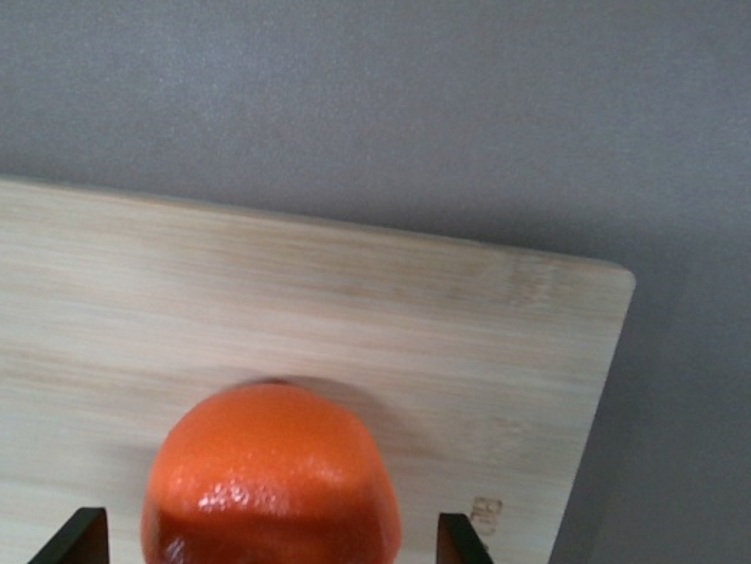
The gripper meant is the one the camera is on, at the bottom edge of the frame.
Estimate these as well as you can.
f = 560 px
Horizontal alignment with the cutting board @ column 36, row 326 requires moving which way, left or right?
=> left
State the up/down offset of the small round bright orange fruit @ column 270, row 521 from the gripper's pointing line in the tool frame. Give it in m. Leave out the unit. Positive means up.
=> 0.016
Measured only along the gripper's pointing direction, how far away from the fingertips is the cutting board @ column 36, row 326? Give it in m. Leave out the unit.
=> 0.027
